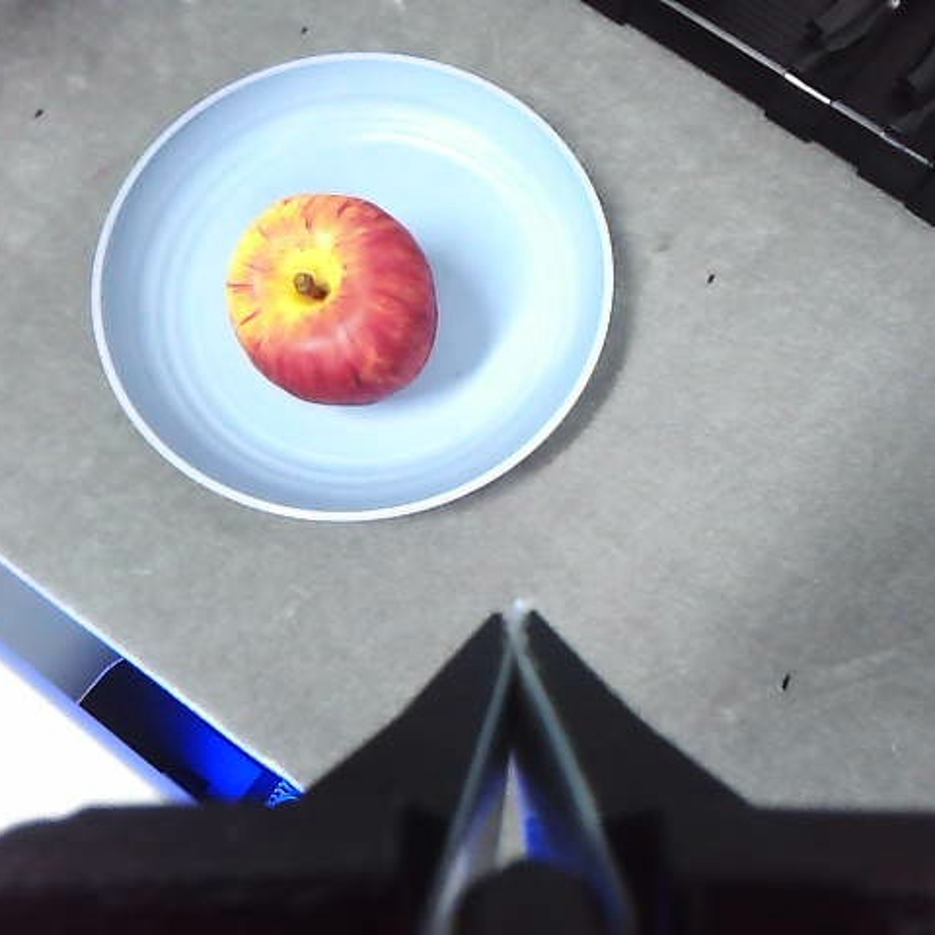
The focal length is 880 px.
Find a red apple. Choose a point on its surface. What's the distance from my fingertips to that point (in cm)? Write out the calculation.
Where the fingertips would meet: at (517, 634), depth: about 13.4 cm
Red apple: at (336, 299), depth: about 28.9 cm
Forward = object depth - fingertip depth = 28.9 - 13.4 = 15.5 cm
Right of the fingertips: about -6.0 cm
Down from the fingertips: about -8.0 cm
Distance = sqrt(forward^2 + right^2 + down^2) = sqrt(15.5^2 + (-6.0)^2 + (-8.0)^2) = 18.4 cm
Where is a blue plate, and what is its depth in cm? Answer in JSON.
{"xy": [503, 215], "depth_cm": 37.5}
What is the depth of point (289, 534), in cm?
33.8
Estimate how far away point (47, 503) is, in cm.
33.8
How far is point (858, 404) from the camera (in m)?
0.353
